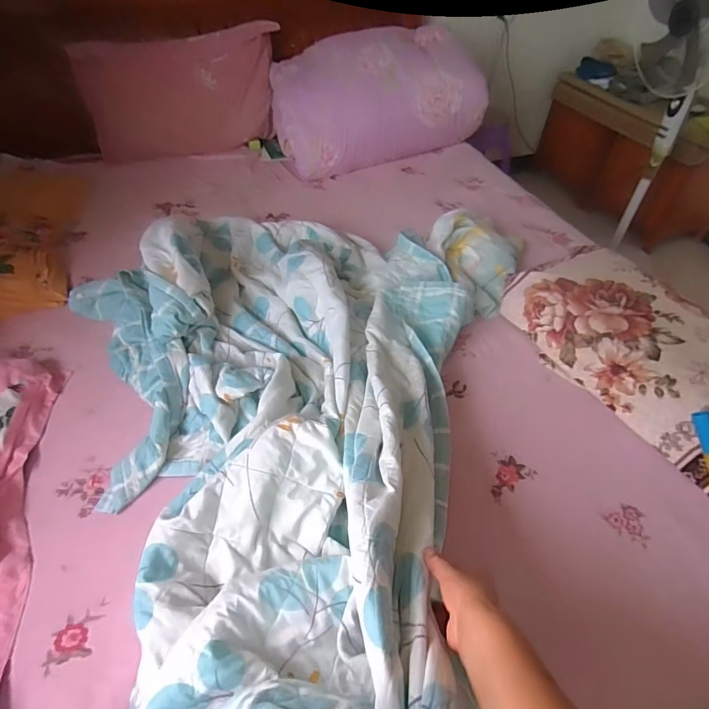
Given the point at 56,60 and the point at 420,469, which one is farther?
the point at 56,60

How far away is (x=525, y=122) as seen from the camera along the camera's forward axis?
2.260m

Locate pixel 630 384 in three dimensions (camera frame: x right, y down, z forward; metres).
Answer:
(0.535, 0.058, 0.865)

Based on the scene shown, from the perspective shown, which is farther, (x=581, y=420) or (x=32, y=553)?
(x=581, y=420)

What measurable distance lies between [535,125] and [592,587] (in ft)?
7.289

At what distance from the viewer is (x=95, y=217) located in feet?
4.465

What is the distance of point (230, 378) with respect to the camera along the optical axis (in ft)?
2.730

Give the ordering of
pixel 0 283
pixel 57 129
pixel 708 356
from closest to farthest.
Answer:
pixel 708 356 → pixel 0 283 → pixel 57 129

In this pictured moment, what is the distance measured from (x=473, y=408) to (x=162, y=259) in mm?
735

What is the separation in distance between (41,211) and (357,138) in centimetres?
106.1

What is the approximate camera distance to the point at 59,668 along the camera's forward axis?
614mm

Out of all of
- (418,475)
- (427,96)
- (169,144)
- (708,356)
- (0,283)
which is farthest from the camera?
(169,144)

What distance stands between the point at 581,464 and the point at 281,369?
573mm

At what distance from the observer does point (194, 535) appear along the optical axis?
0.660m

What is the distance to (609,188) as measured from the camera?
6.677ft

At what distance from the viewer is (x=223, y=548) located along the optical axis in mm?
677

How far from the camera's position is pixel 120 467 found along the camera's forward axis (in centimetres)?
79.8

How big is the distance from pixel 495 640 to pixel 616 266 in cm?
91.0

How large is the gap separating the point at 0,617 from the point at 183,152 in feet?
4.868

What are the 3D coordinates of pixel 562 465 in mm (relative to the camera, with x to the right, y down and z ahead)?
(378, 202, 812)

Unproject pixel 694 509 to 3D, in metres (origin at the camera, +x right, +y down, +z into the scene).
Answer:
(0.564, 0.257, 0.740)

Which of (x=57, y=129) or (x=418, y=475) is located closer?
(x=418, y=475)

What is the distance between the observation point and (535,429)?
2.820ft
